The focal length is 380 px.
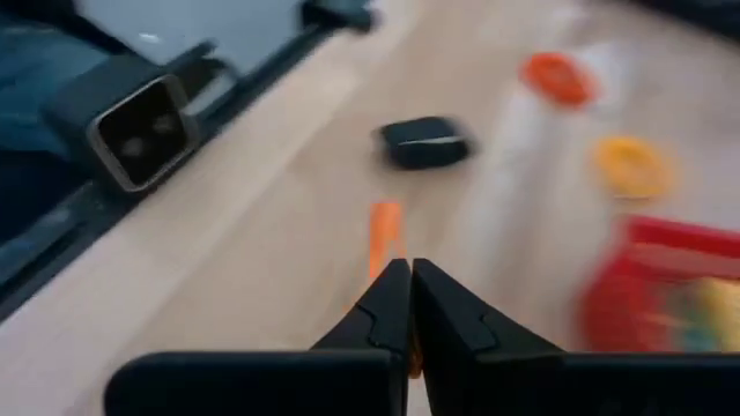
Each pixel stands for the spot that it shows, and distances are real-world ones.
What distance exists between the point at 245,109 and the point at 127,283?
11.4cm

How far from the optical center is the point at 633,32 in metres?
0.348

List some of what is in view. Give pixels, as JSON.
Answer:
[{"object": "orange rubber band", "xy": [385, 235]}]

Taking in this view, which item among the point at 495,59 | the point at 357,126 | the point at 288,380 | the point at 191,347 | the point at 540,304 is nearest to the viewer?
the point at 288,380

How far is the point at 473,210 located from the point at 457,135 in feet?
0.146

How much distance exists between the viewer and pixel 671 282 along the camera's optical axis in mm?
150

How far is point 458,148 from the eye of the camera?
0.217m

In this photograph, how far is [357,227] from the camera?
0.620 feet

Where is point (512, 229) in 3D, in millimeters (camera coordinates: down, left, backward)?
(11, -77, -203)

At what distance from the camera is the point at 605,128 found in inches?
10.37

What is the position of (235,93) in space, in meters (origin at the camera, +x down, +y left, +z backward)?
(-0.070, 0.083, -0.225)

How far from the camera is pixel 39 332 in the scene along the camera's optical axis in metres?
0.142

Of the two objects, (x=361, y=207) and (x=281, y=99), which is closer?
(x=361, y=207)

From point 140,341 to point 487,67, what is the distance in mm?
274

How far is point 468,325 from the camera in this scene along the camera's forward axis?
0.215 feet

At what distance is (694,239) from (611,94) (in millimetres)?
181

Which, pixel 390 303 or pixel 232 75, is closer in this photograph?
pixel 390 303

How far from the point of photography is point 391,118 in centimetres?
23.5
